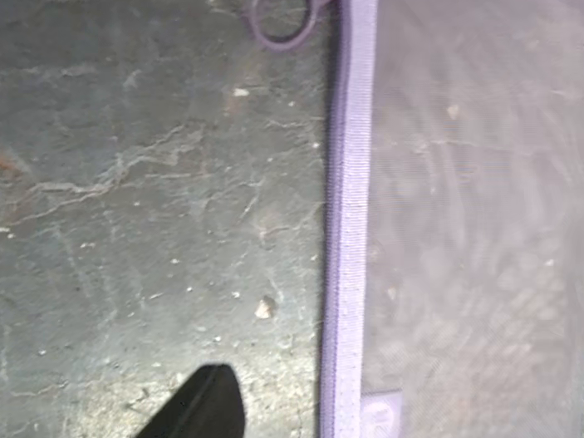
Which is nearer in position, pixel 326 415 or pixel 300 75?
pixel 300 75

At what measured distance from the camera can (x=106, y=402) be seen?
196 millimetres

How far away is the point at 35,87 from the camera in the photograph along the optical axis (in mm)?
174

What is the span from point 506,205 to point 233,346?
4.43 inches

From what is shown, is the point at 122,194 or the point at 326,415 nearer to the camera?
the point at 122,194

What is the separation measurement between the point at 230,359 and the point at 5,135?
0.09m

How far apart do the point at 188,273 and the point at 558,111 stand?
0.15 m

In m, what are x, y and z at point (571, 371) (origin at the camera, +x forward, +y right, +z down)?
(0.232, 0.124, 0.063)

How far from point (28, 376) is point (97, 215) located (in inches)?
1.90

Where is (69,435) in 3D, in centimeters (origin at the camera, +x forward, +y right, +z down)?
(19.5, -6.4, 6.1)

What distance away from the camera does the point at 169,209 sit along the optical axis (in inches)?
7.39

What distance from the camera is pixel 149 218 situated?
0.19 metres

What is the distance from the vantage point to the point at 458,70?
0.20 m

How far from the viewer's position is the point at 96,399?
195mm

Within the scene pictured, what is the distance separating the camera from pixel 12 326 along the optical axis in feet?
0.61

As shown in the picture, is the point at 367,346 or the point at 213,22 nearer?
the point at 213,22

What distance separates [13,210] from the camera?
0.18 metres

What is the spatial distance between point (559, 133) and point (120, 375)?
0.18 m

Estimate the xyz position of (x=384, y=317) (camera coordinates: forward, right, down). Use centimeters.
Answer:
(20.8, 3.6, 3.3)

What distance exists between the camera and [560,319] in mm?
226

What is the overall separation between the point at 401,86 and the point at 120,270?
108mm
